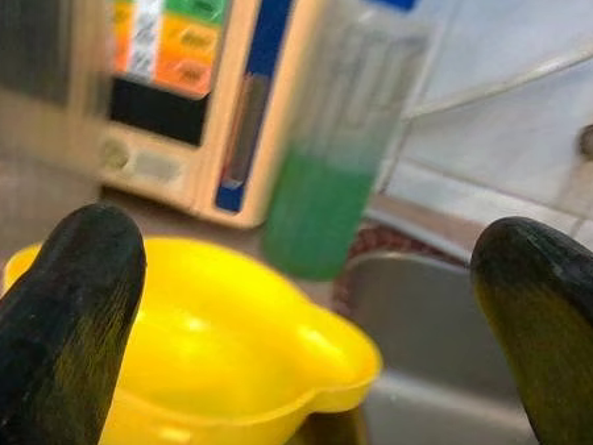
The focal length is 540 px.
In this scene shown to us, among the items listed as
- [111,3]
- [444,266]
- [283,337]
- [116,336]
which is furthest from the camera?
[444,266]

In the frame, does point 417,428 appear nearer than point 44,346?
No

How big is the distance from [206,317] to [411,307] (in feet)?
0.87

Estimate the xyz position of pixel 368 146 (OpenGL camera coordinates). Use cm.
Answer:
(4.1, 4.4, -30.9)

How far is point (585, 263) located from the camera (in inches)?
3.22

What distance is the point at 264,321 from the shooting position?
0.770 feet

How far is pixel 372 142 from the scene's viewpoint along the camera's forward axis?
30.9 centimetres

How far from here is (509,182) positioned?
0.51 meters

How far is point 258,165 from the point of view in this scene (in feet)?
1.06

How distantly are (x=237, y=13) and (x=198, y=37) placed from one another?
1.00 inches

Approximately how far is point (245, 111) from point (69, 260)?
23.9cm

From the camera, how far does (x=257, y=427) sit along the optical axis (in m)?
0.17

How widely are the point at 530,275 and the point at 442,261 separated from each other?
37.7 centimetres

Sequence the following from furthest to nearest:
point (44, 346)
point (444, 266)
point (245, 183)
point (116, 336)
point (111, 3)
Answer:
point (444, 266), point (245, 183), point (111, 3), point (116, 336), point (44, 346)

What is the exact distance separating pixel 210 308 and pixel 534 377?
0.17 m

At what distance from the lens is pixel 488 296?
10.0cm

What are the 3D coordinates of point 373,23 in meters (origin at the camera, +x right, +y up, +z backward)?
(0.040, 0.105, -0.280)

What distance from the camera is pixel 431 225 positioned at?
0.49m

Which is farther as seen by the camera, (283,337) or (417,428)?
(417,428)

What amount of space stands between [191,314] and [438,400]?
1.108ft

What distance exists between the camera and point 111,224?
0.09m

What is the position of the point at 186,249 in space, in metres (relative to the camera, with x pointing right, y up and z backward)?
(-0.051, -0.012, -0.244)

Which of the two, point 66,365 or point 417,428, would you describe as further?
point 417,428
